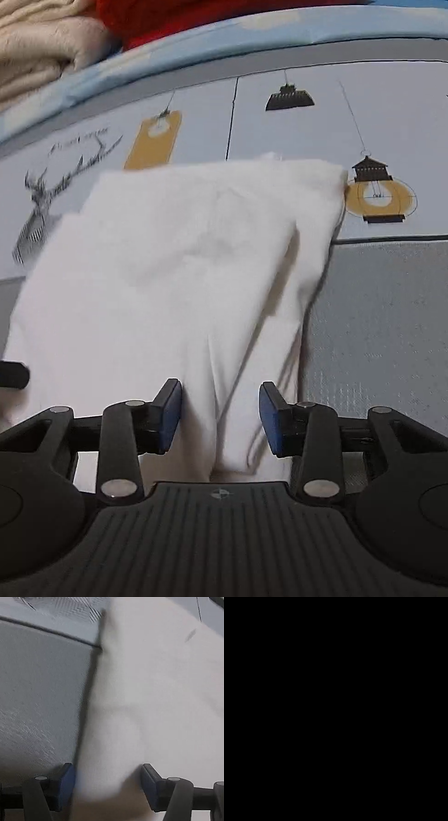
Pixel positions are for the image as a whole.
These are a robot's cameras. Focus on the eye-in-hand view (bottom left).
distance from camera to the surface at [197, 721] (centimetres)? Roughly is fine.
21 cm

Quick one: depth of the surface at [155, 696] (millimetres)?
193 mm

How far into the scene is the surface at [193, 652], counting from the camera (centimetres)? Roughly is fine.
23 cm

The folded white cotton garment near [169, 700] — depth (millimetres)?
197 mm

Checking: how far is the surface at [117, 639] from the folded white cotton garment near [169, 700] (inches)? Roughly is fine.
3 in

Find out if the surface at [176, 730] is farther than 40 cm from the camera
No

